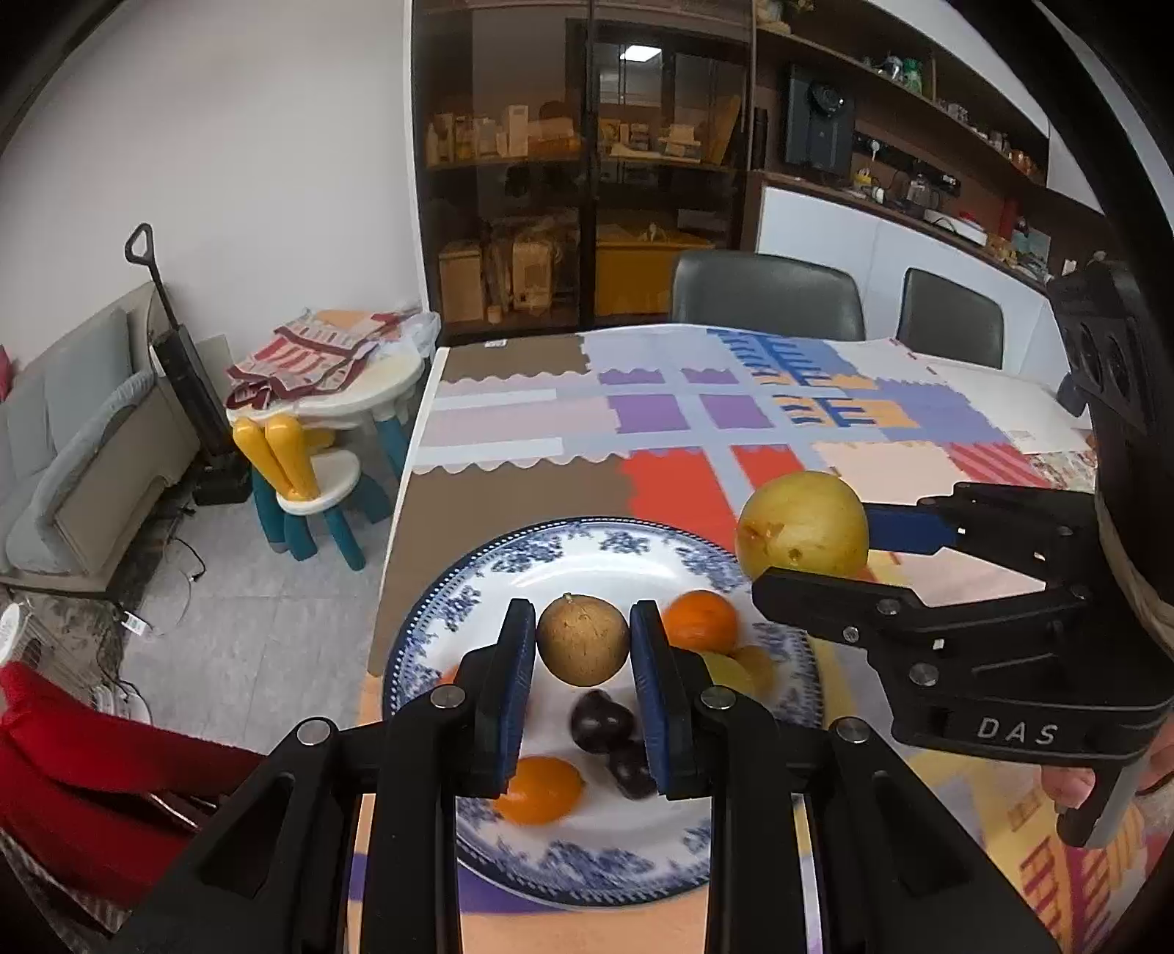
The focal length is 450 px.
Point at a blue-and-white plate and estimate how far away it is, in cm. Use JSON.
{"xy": [514, 566], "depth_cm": 26.0}
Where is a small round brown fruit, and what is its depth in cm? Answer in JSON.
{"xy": [584, 639], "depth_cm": 11.0}
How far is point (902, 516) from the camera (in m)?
0.14
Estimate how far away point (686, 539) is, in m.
0.27
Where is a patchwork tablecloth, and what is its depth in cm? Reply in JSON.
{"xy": [661, 412], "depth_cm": 41.0}
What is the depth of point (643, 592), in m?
0.25
